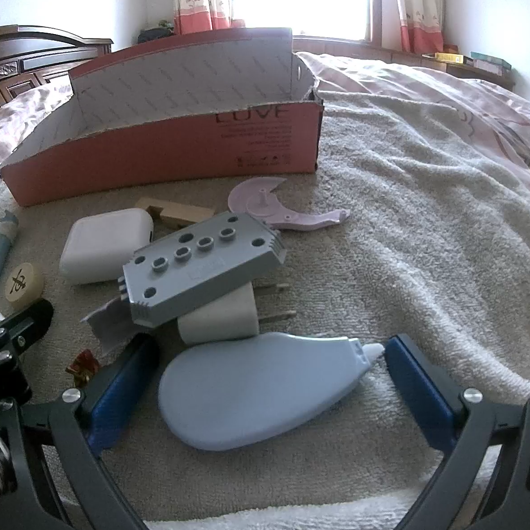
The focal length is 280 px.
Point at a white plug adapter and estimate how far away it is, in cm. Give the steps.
Position in the image: (223, 319)
Endpoints: (225, 294), (247, 337)
Size in the image = √((247 - 225)² + (337 - 294)²) = 48 px
True size ≈ 1.7 cm
Depth = focal length × true size / size in the image = 280 × 1.7 / 48 = 9.9 cm
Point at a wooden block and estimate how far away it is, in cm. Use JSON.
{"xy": [174, 214], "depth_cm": 14.2}
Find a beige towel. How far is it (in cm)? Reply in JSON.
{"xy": [439, 221], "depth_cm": 15.0}
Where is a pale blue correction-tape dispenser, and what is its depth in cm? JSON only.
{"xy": [255, 391], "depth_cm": 8.1}
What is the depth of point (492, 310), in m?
0.107
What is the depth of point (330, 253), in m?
0.135
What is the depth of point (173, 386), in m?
0.082
